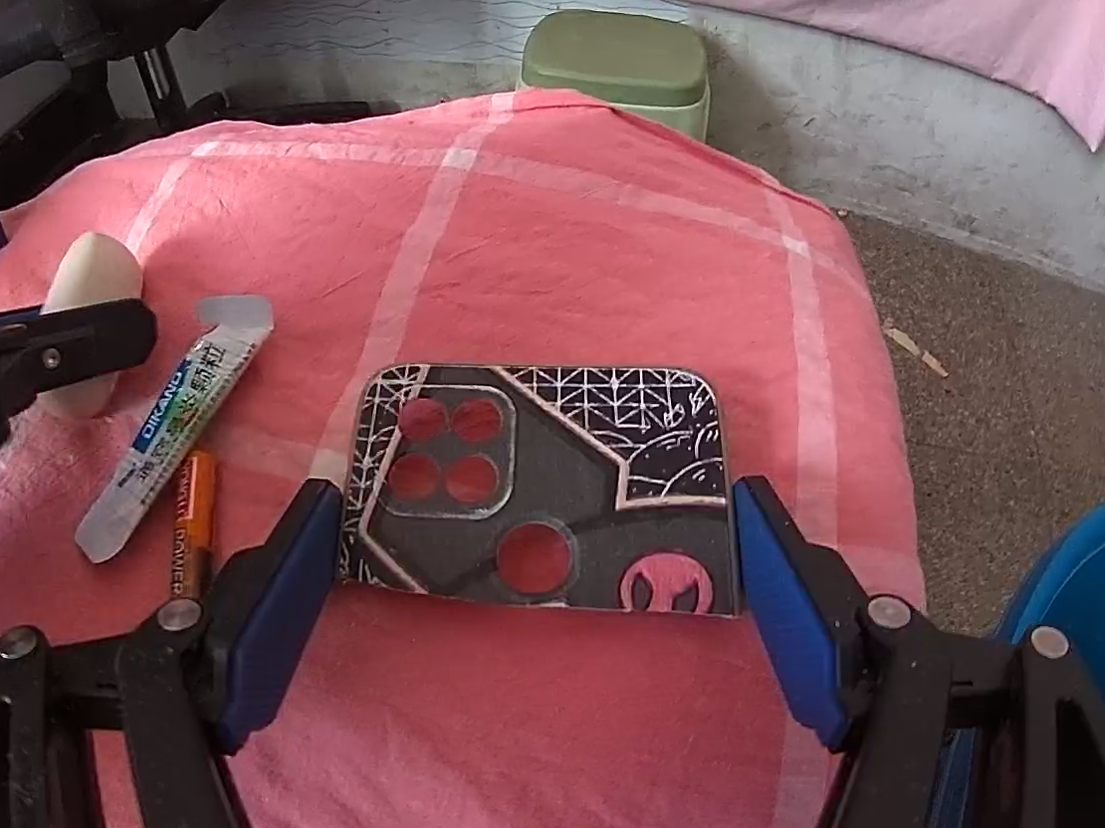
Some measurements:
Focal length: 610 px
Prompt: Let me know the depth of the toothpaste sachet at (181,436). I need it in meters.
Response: Somewhere near 0.126 m.

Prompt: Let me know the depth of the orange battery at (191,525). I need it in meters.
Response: Somewhere near 0.113 m.

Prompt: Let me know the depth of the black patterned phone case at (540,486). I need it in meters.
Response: Somewhere near 0.111 m.

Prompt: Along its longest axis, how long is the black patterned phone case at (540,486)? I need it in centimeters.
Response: Estimated 7.3 cm.

